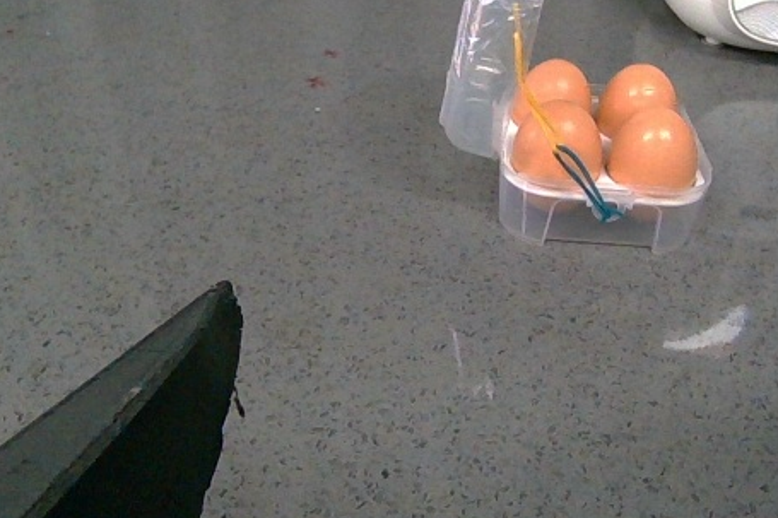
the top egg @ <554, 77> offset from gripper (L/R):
right: 4.1 centimeters
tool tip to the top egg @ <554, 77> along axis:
24.2 centimeters
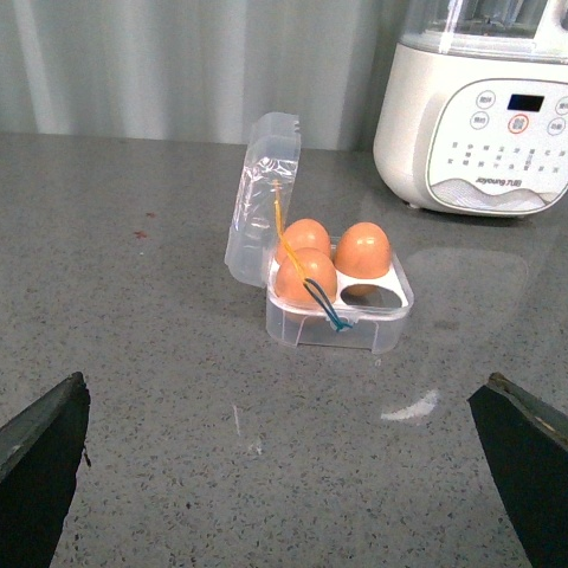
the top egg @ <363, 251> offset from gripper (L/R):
right: 8.1 centimeters
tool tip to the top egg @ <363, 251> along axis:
22.9 centimeters
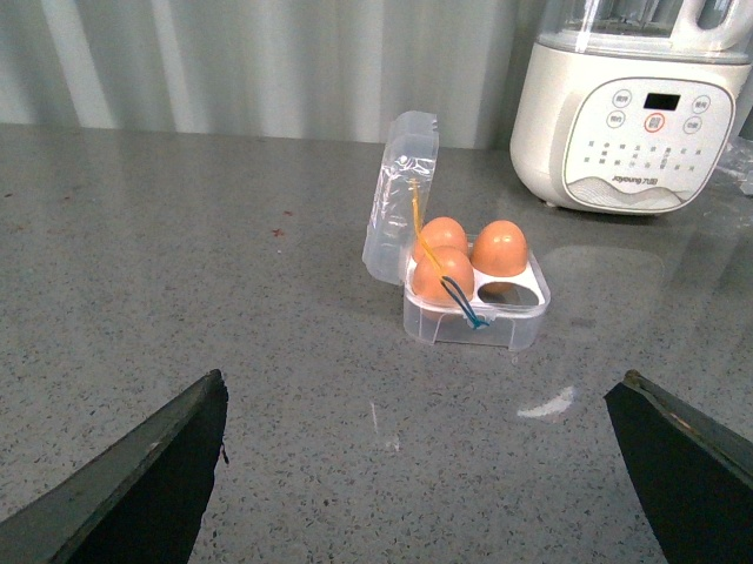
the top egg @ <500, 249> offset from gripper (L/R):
right: 8.1 centimeters
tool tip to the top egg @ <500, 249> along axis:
22.8 centimeters
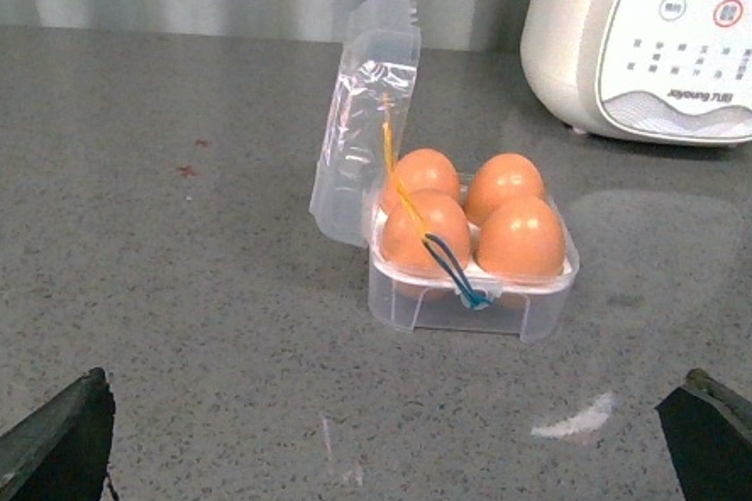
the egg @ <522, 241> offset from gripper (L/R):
right: 7.9 centimeters
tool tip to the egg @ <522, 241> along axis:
18.9 centimeters
